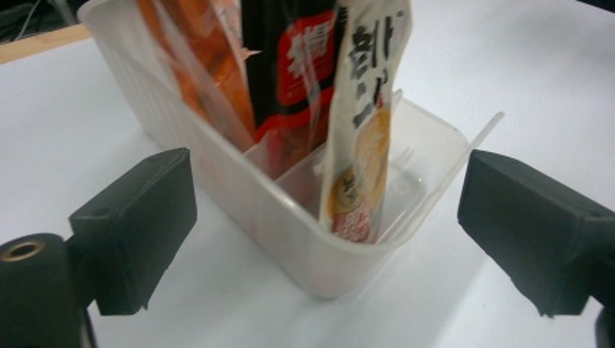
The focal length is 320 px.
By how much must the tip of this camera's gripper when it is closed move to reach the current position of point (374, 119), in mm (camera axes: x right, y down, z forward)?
(22, -17, 15)

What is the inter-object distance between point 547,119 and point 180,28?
0.34 metres

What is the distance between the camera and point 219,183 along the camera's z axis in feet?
0.58

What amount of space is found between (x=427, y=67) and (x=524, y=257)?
31.6cm

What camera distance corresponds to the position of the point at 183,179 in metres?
0.09

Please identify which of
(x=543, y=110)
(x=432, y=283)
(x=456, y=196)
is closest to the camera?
(x=432, y=283)

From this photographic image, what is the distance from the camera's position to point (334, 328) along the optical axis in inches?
6.91

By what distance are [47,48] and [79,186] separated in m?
0.21

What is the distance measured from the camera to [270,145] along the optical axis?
155 mm

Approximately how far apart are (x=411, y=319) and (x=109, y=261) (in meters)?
0.17

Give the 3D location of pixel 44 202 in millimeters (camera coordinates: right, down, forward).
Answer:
(-180, 19, 213)

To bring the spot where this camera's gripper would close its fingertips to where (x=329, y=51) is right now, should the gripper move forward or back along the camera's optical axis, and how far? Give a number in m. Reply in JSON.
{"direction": "forward", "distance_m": 0.030}

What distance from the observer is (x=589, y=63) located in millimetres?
380

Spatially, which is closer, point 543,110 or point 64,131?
point 64,131

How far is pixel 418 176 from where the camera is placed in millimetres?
247

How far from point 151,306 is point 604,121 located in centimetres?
42.5

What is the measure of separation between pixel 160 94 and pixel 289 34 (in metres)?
0.08

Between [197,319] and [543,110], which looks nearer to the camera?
[197,319]

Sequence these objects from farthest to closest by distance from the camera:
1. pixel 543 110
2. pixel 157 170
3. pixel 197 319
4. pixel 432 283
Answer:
pixel 543 110 → pixel 432 283 → pixel 197 319 → pixel 157 170

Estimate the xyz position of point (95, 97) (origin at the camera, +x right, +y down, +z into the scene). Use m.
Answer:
(-0.191, -0.069, 0.280)

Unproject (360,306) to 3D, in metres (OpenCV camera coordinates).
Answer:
(0.031, 0.078, 0.184)

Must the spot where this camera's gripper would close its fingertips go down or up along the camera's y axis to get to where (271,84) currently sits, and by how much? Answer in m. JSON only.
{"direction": "up", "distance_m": 0.032}

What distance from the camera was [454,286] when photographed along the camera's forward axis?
196 mm

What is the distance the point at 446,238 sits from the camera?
21.6 cm

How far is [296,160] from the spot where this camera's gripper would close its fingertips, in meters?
0.07

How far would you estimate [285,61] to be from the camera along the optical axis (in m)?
0.12

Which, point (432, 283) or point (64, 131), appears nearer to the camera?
point (432, 283)
